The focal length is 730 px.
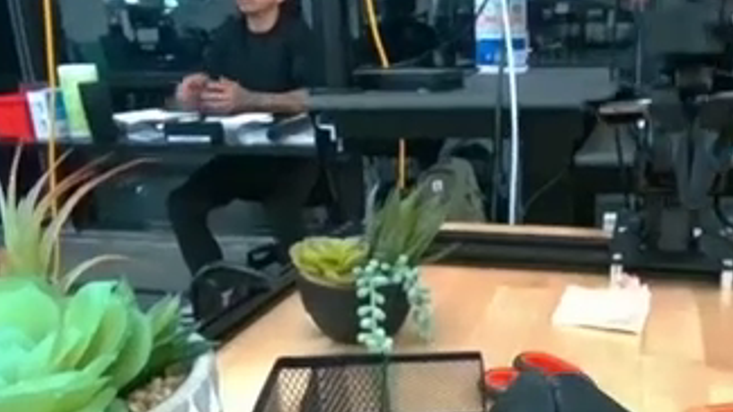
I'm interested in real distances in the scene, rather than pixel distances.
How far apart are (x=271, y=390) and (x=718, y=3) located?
403 millimetres

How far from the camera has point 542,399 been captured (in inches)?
3.50

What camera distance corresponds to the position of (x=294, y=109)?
7.727ft

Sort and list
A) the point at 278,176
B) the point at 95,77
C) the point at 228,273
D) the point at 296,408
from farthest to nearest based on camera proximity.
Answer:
the point at 278,176 > the point at 95,77 > the point at 228,273 > the point at 296,408

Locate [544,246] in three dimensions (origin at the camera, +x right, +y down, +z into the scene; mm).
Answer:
(195, 44, 780)

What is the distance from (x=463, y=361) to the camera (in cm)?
44.2

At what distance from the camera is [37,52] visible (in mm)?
3794

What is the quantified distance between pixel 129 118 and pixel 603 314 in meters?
2.198

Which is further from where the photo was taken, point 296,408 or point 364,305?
point 364,305

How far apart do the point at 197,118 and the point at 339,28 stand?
51.62 inches

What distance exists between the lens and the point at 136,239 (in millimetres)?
3870

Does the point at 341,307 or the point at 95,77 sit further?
the point at 95,77

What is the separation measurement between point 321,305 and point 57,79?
198.1 centimetres

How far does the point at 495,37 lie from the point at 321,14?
358 mm

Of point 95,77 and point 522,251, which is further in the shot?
point 95,77

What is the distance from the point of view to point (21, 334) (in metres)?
0.252

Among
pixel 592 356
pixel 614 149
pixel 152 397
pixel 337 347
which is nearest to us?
pixel 152 397

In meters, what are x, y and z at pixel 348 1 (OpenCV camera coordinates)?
(-0.024, -0.327, 1.226)

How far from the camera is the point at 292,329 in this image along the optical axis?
2.080 ft

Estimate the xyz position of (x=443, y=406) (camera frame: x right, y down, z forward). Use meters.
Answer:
(0.048, 0.126, 0.446)

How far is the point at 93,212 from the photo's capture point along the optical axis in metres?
4.009

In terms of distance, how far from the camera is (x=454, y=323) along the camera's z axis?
627 mm

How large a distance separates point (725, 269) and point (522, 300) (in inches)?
7.88
